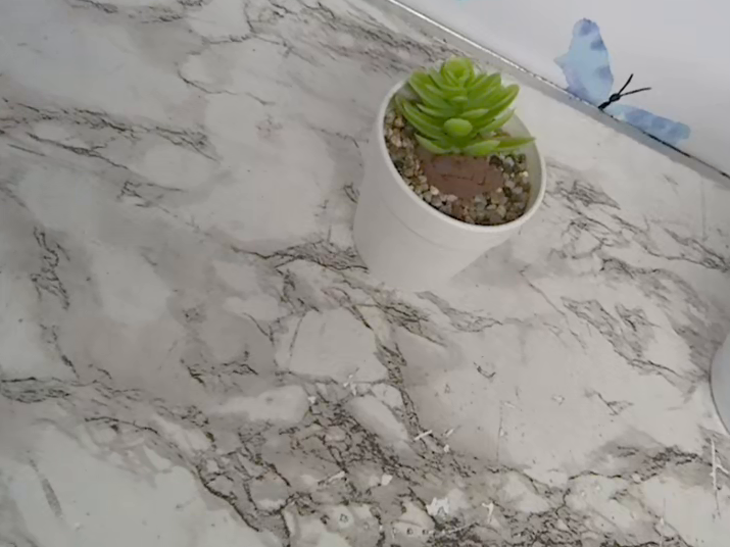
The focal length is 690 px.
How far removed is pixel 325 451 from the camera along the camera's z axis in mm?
345

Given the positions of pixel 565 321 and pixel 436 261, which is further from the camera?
pixel 565 321

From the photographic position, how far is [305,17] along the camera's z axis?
46.6 cm

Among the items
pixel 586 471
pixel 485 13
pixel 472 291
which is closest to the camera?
pixel 586 471

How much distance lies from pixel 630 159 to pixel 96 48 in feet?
1.22

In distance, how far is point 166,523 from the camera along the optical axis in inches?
12.30

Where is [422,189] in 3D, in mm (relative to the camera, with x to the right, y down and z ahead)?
(30, -38, 333)

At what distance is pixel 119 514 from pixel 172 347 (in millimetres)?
74

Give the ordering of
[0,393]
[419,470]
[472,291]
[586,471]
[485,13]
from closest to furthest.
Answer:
[0,393] → [419,470] → [586,471] → [472,291] → [485,13]

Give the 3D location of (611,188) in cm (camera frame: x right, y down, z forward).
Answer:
(18.5, -5.9, 49.0)

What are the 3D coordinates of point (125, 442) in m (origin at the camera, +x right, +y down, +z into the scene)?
(-0.104, 0.070, 0.321)

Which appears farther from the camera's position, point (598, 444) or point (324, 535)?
point (598, 444)

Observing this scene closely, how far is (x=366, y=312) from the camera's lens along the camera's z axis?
38.5cm

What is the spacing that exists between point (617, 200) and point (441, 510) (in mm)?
259

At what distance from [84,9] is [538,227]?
303 millimetres

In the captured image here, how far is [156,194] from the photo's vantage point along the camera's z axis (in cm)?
37.9

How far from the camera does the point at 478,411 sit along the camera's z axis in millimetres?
378

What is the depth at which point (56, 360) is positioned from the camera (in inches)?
12.94

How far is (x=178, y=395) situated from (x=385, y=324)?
114mm

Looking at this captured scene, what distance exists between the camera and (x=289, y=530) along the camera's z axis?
0.32 m

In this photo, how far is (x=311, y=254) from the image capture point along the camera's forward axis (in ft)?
1.28

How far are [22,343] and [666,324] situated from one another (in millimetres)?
377
